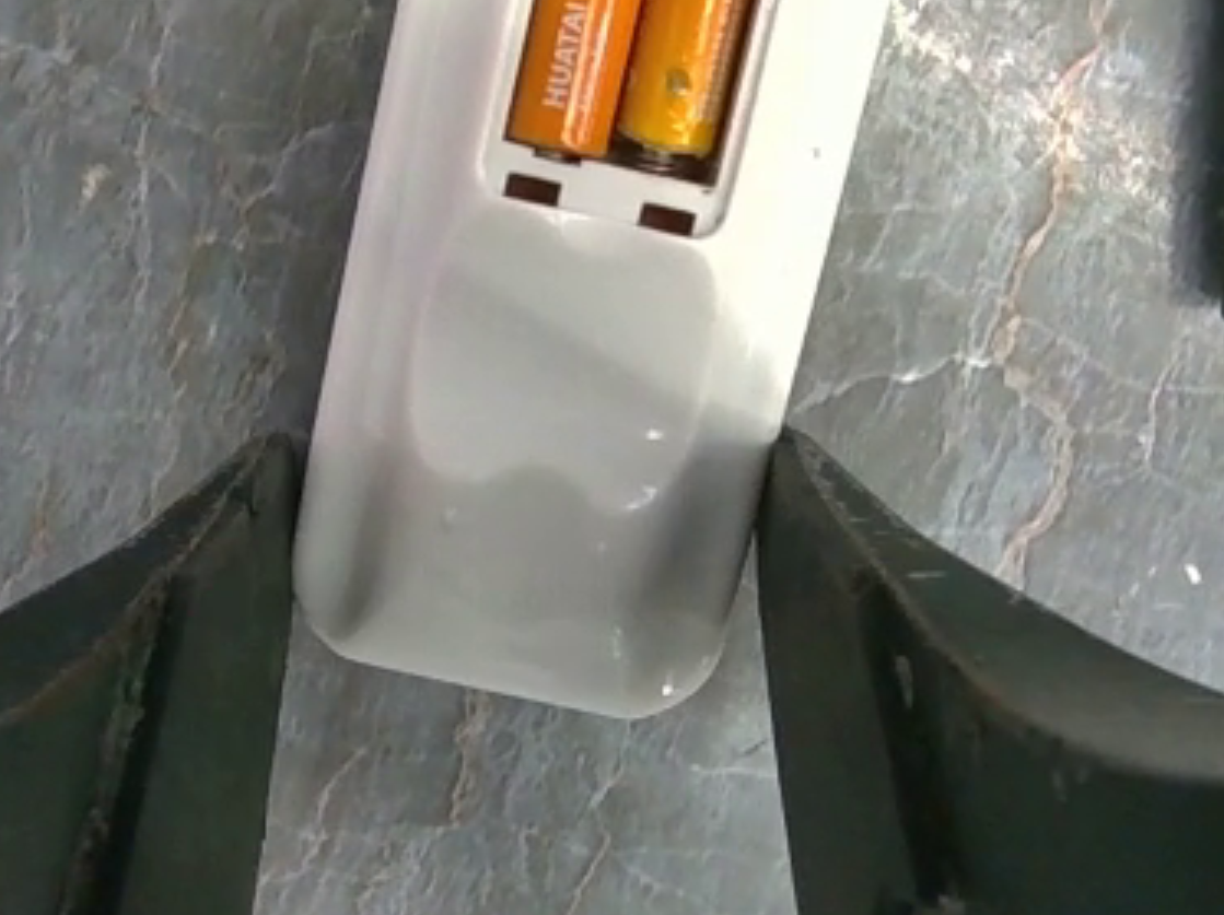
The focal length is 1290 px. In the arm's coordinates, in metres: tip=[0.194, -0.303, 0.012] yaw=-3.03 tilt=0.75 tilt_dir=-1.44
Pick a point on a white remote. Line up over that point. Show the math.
White remote: at (562, 467)
Spot straight below the gripper: (528, 473)
Error right in the picture ~ 0.005 m
Error up in the picture ~ 0.005 m
Picture right, in the arm's axes = (cos(yaw), sin(yaw)) = (cos(-3.03), sin(-3.03)) = (-0.994, -0.111)
Picture up, in the arm's axes = (-sin(yaw), cos(yaw)) = (0.111, -0.994)
Move = error right * picture right + error up * picture up = 0.005 * (-0.994, -0.111) + 0.005 * (0.111, -0.994) = (-0.004, -0.006) m
Target = tip + move = (0.194, -0.303) + (-0.004, -0.006) = (0.190, -0.309) m
Distance to move = sqrt((-0.004)**2 + (-0.006)**2) = 0.007 m
Lined up before moving (within 0.02 m)? 0.007 < 0.02, so yes
